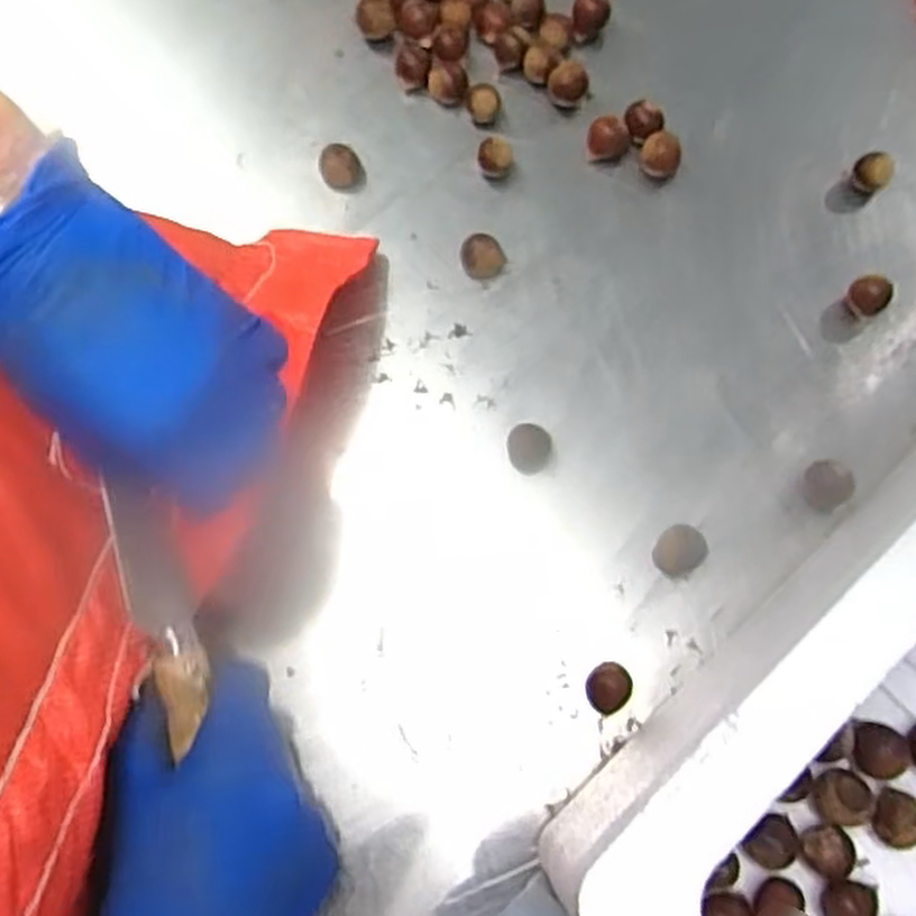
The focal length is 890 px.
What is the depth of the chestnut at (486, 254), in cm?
49.5
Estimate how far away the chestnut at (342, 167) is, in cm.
51.5
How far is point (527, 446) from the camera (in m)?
0.454
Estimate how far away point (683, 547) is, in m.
0.430
